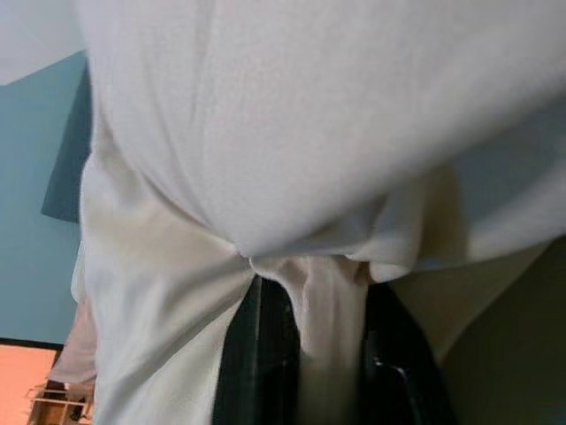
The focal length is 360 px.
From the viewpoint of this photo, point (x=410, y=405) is 6.2 cm away.
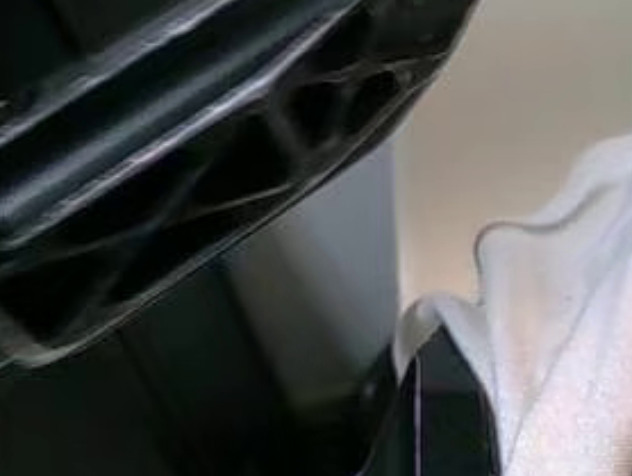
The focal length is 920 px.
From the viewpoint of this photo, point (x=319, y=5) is 10.2 cm away.
